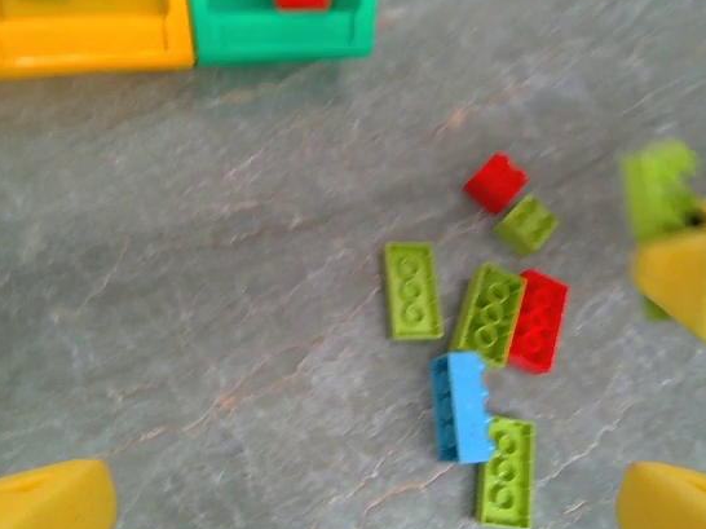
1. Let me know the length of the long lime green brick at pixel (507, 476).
In real life, the long lime green brick at pixel (507, 476) is about 6.5 centimetres long.
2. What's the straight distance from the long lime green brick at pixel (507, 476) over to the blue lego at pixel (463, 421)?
The blue lego at pixel (463, 421) lies at a distance from the long lime green brick at pixel (507, 476) of about 5.6 centimetres.
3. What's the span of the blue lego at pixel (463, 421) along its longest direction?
The actual length of the blue lego at pixel (463, 421) is close to 6.4 centimetres.
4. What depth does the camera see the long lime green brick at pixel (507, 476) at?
The picture puts the long lime green brick at pixel (507, 476) at a depth of 31.5 centimetres.
